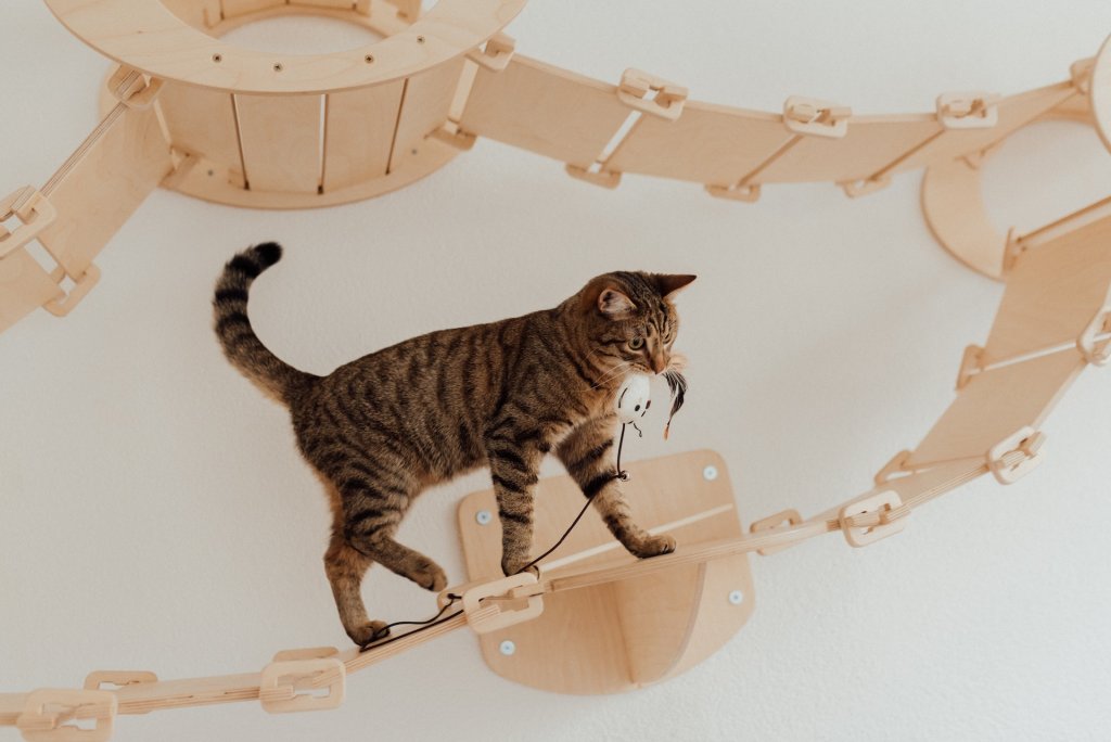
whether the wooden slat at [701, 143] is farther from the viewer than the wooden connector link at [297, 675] yes
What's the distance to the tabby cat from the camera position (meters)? 1.65
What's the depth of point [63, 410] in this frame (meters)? 1.79
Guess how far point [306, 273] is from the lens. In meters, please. 1.87
